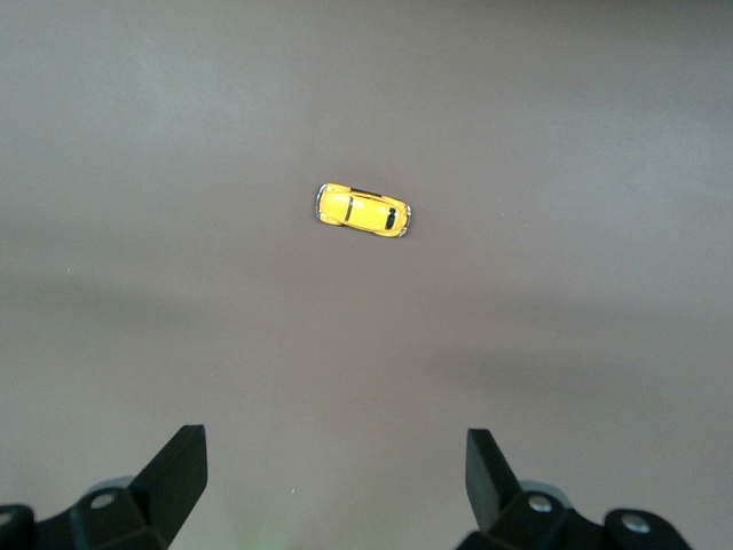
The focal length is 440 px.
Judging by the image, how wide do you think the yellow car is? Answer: 1.8 inches.
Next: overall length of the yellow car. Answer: 4.5 inches.
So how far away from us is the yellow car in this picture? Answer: 20.4 inches.
